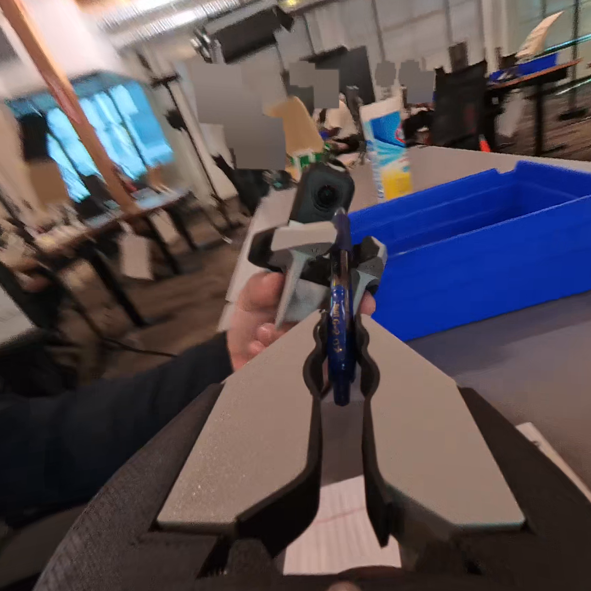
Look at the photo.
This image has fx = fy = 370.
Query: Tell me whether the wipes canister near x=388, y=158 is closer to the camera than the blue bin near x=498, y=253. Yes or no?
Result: No
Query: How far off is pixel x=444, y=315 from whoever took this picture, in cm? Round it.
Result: 37 cm
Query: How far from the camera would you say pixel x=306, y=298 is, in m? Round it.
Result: 0.27 m
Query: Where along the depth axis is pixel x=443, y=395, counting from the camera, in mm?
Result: 85 mm
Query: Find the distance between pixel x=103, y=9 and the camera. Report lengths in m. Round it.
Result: 5.27 m
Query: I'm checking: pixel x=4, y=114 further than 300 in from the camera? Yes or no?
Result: No
